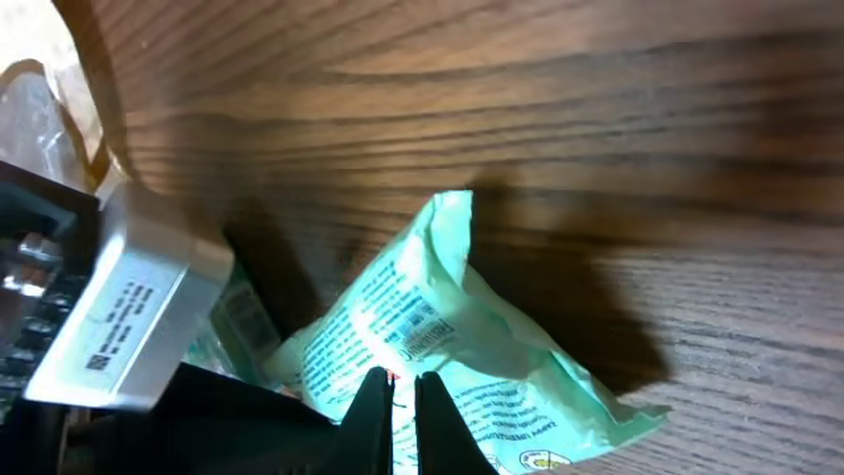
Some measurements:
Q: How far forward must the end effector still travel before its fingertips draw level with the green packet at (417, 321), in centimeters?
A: 1.2 centimeters
